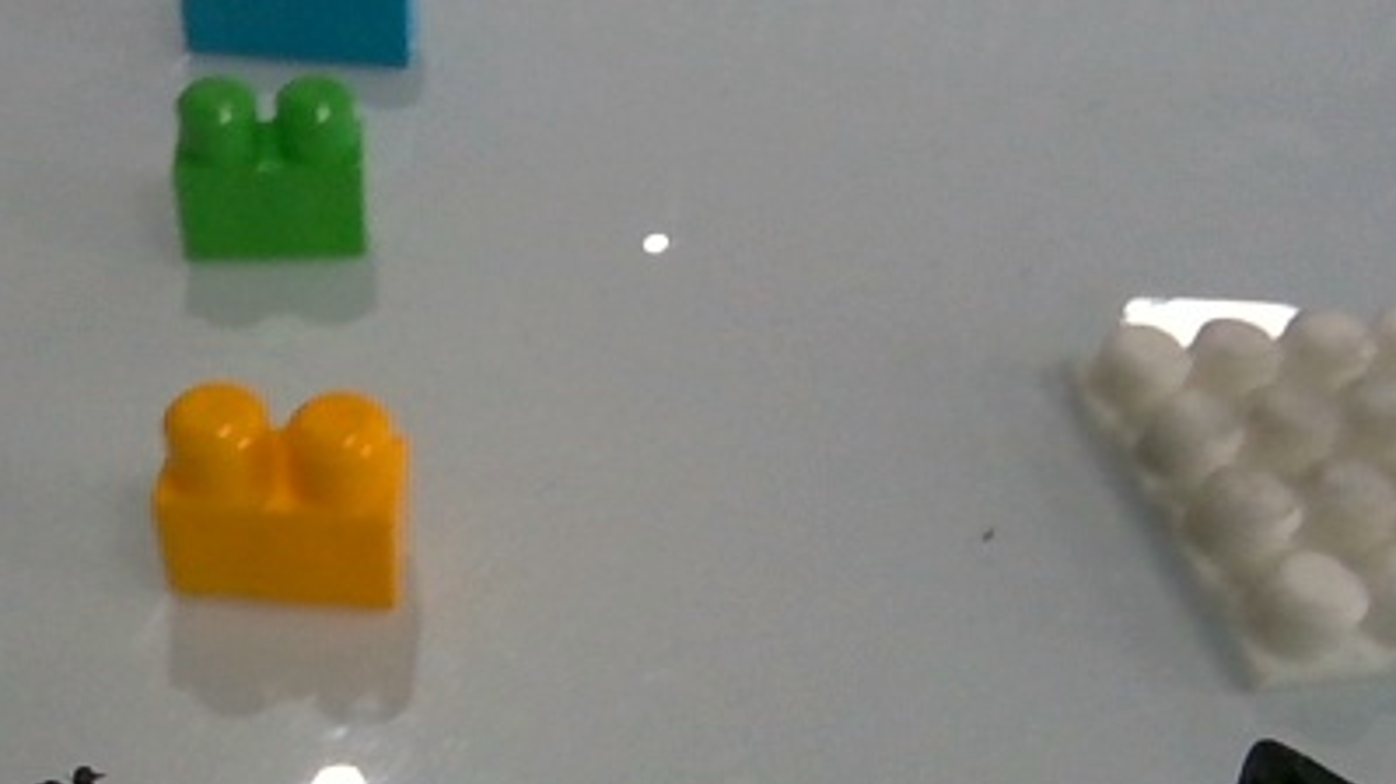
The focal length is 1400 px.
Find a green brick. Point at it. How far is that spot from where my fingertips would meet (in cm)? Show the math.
Where the fingertips would meet: at (622, 760), depth ≈ 10.2 cm
Green brick: at (264, 183), depth ≈ 47.0 cm
Forward = object depth - fingertip depth = 47.0 - 10.2 = 36.8 cm
Right of the fingertips ≈ -8.8 cm
Down from the fingertips ≈ -11.6 cm
Distance = √(forward² + right² + down²) = √(36.8² + (-8.8)² + (-11.6)²) = 39.6 cm
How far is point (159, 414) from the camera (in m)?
0.439
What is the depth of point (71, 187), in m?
0.524
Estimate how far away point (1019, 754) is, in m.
0.362
